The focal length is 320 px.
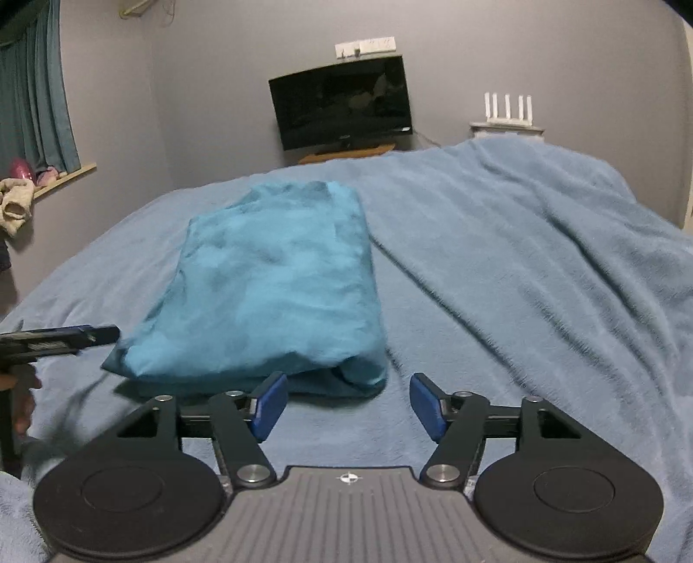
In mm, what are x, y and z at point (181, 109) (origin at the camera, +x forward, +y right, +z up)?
(1826, -1262, 1423)

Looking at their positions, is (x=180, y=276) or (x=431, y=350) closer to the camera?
(x=431, y=350)

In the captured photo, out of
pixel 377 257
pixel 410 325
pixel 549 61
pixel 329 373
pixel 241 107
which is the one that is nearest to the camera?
pixel 329 373

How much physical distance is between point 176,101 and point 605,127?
9.293ft

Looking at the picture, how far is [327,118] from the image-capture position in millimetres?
1524

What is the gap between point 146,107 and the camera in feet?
5.870

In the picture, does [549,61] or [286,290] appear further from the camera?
[549,61]

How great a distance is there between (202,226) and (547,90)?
5.948ft

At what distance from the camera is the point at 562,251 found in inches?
13.14

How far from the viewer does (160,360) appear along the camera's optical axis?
0.821 ft

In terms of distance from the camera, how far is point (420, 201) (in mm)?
539

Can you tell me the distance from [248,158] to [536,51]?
188.5 cm

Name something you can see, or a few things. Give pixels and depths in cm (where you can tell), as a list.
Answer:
- teal garment (273,282): 27.0 cm
- dark screen (342,102): 145.7 cm
- white router (507,108): 135.9 cm
- teal curtain (30,87)

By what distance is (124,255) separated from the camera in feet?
2.046

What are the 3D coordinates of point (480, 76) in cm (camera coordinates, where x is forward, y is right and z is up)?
(130.8, 66.3, 119.4)

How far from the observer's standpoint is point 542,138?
127.7 centimetres

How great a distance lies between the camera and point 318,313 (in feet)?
0.808

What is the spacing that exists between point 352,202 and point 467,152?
532mm
